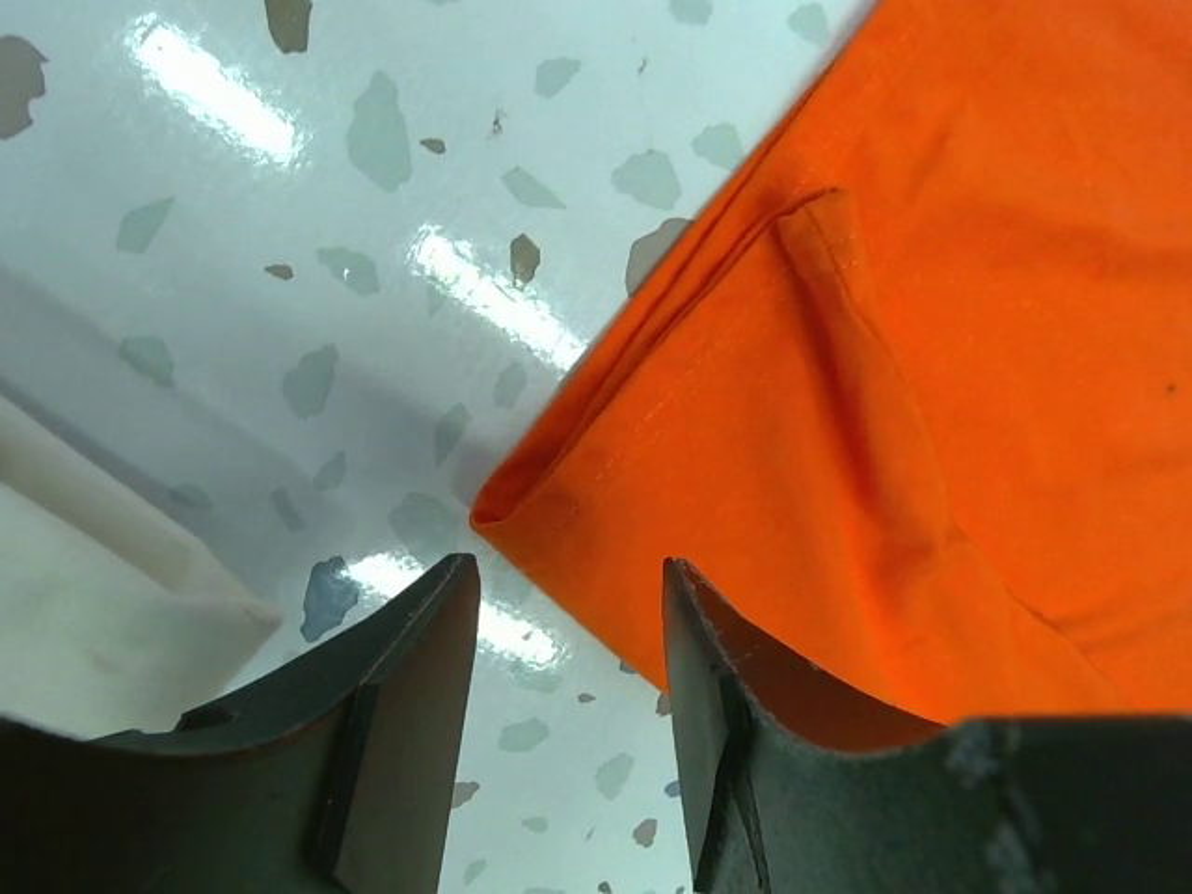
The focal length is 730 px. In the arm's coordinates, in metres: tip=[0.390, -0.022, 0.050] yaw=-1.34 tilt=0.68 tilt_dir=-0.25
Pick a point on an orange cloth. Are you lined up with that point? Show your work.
Orange cloth: pixel (891, 399)
Going straight down, the gripper lands at: (521, 516)
Error right in the picture: about 0.109 m
Error up in the picture: about 0.025 m
Picture right, in the arm's axes = (cos(yaw), sin(yaw)) = (cos(-1.34), sin(-1.34)) = (0.229, -0.973)
Picture up, in the arm's axes = (-sin(yaw), cos(yaw)) = (0.973, 0.229)
Move = error right * picture right + error up * picture up = 0.109 * (0.229, -0.973) + 0.025 * (0.973, 0.229) = (0.049, -0.100) m
New position = tip + move = (0.390, -0.022) + (0.049, -0.100) = (0.439, -0.122) m
Distance to move = sqrt(0.049^2 + (-0.100)^2) = 0.111 m
Lined up (within 0.02 m)? 0.111 >= 0.02, so no
